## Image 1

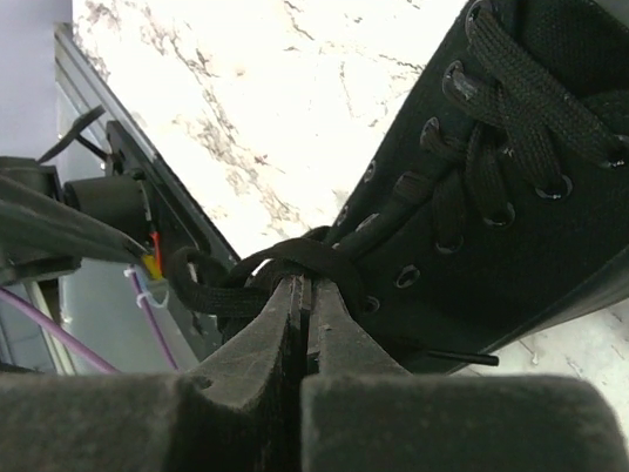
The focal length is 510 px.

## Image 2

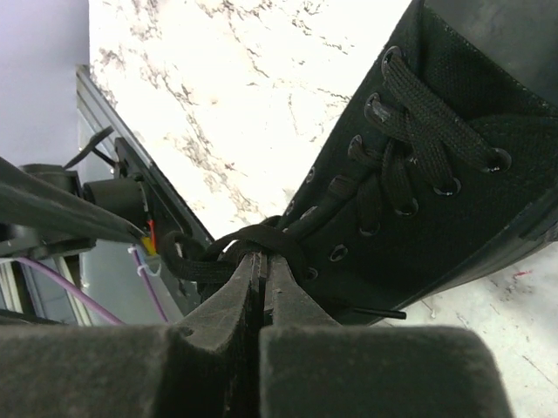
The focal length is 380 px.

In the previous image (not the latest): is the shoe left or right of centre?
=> Right
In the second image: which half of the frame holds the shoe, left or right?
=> Right
